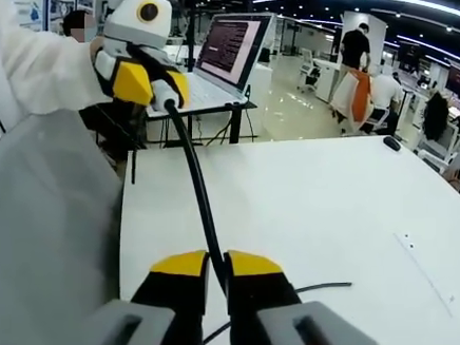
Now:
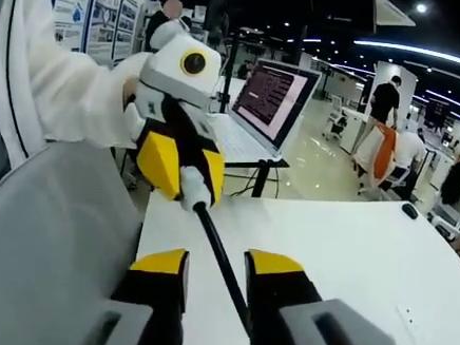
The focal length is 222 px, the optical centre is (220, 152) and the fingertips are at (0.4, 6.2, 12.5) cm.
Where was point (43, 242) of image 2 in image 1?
[29, 212]
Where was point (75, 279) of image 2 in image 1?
[64, 248]
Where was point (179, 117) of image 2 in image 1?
[143, 56]
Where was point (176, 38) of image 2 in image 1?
out of view
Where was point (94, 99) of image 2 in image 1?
[65, 66]
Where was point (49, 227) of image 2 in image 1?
[33, 197]
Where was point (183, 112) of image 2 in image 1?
[145, 53]
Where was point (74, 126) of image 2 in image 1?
[49, 95]
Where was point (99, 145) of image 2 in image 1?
[74, 108]
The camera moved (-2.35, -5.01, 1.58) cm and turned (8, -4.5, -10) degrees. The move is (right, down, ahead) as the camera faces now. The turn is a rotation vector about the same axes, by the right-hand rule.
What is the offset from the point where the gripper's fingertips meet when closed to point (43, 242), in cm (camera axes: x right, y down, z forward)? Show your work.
Same point in image 1: (29, 212)
Lens distortion: too large to triangulate
Estimated depth ≈ 20.0 cm
Right of the camera ≈ -22.8 cm
Down from the camera ≈ 11.6 cm
Offset = (right, down, depth) − fingertips = (-22.8, 11.6, 20.0) − (0.4, 6.2, 12.5) = (-23.2, 5.4, 7.5) cm
Would the fingertips close on that exact spot? no
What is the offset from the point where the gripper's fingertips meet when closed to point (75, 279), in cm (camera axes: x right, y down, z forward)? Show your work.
Same point in image 1: (64, 248)
Lens distortion: too large to triangulate
Estimated depth ≈ 22.9 cm
Right of the camera ≈ -20.9 cm
Down from the camera ≈ 18.2 cm
Offset = (right, down, depth) − fingertips = (-20.9, 18.2, 22.9) − (0.4, 6.2, 12.5) = (-21.3, 12.0, 10.4) cm
Would the fingertips close on that exact spot? no
